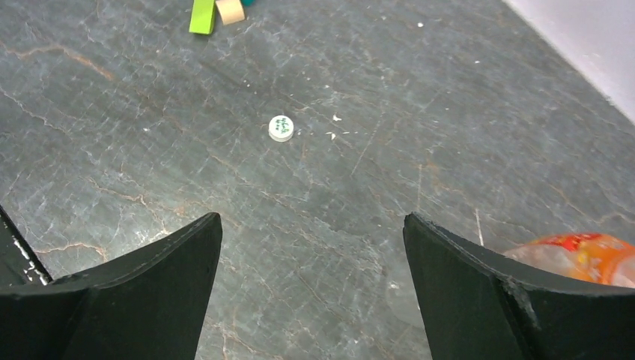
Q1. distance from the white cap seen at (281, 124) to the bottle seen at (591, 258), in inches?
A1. 12.7 inches

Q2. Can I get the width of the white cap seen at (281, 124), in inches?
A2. 1.1 inches

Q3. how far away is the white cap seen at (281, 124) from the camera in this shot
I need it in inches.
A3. 15.2 inches

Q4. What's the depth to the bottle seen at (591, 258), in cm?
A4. 26.4 centimetres

